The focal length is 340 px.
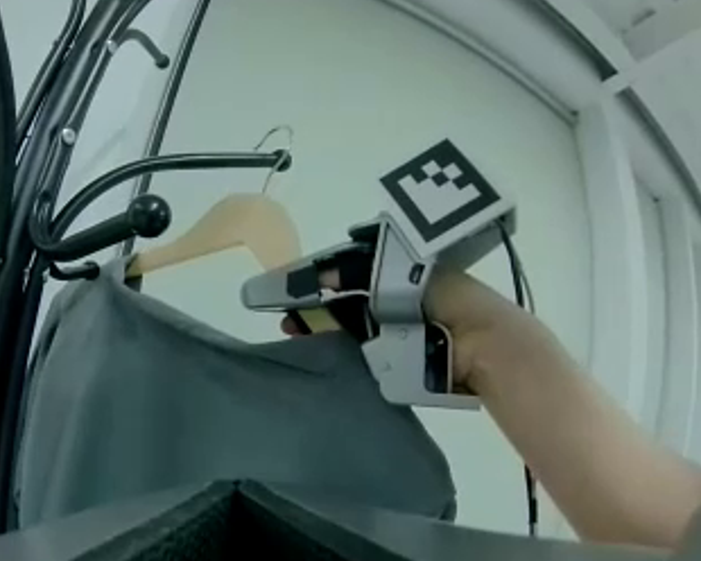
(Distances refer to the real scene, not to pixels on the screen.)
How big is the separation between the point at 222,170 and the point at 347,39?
1.957ft

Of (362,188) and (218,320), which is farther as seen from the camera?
(362,188)

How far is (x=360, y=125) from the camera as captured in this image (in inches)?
34.76

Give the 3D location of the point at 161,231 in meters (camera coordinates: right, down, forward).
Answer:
(-0.088, -0.026, 0.146)

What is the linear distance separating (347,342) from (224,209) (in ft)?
0.51

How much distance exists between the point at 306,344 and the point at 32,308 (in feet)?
0.65

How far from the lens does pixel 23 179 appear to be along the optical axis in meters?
0.16

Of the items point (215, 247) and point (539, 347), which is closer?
point (539, 347)

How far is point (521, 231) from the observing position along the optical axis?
3.654ft

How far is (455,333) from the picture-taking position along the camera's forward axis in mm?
229

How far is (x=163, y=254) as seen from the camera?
288 millimetres

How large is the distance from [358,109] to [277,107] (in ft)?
0.73

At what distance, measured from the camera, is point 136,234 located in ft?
0.47

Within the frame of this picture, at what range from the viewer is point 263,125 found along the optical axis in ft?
2.48

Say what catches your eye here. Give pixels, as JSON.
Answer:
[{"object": "garment", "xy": [209, 417]}]

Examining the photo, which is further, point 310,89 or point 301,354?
point 310,89

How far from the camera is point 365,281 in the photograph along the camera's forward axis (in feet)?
0.76

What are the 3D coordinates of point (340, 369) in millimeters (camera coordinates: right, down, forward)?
(-6, 64, 243)
